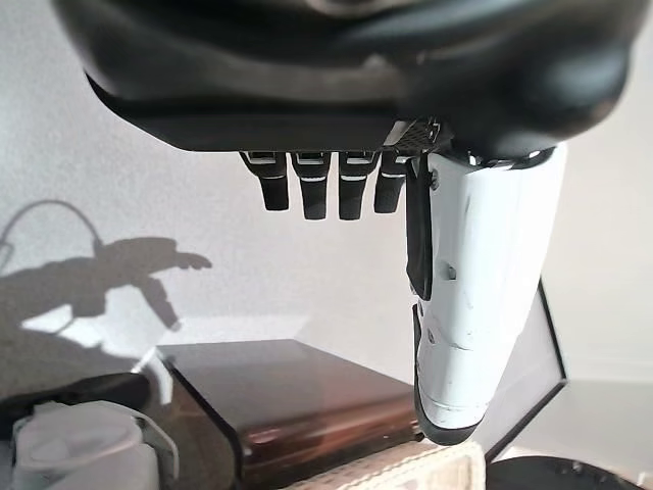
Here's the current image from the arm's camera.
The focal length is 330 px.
the dark brown stand at x=297, y=399 camera range (inches) = 14.7
pixel x=400, y=345 observed depth (inches) = 36.5
pixel x=203, y=300 distance from viewpoint (inches) = 24.3
closer one (pixel x=83, y=207, pixel x=618, y=409) = pixel x=83, y=207
pixel x=241, y=345 camera depth (inches) = 25.4
